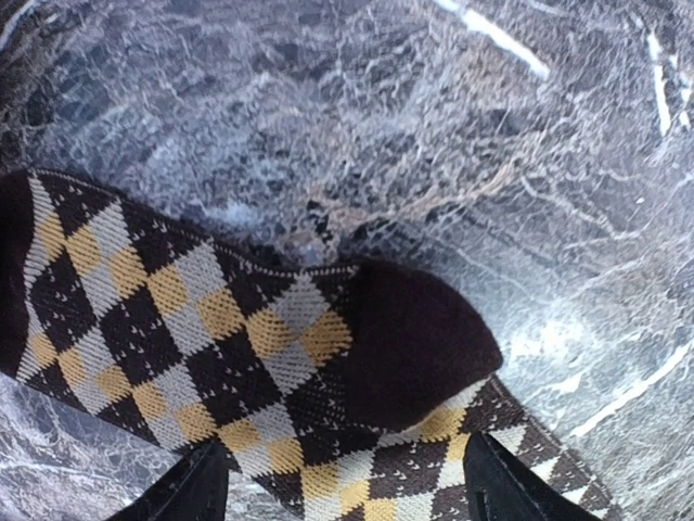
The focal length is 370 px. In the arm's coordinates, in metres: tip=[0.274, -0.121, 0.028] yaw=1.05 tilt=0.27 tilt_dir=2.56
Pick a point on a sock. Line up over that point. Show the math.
Sock: at (341, 382)
Where the gripper would land: (345, 435)
Offset right in the picture ≈ -0.001 m
Offset up in the picture ≈ 0.019 m
Picture right, in the arm's axes = (cos(yaw), sin(yaw)) = (cos(1.05), sin(1.05)) = (0.498, 0.867)
Picture up, in the arm's axes = (-sin(yaw), cos(yaw)) = (-0.867, 0.498)
Move = offset right × picture right + offset up × picture up = -0.001 × (0.498, 0.867) + 0.019 × (-0.867, 0.498) = (-0.017, 0.009) m
Goal = tip + move = (0.274, -0.121) + (-0.017, 0.009) = (0.257, -0.112) m
Distance to move = √((-0.017)² + 0.009²) = 0.019 m
Lined up before moving (within 0.02 m)? 0.019 < 0.02, so yes
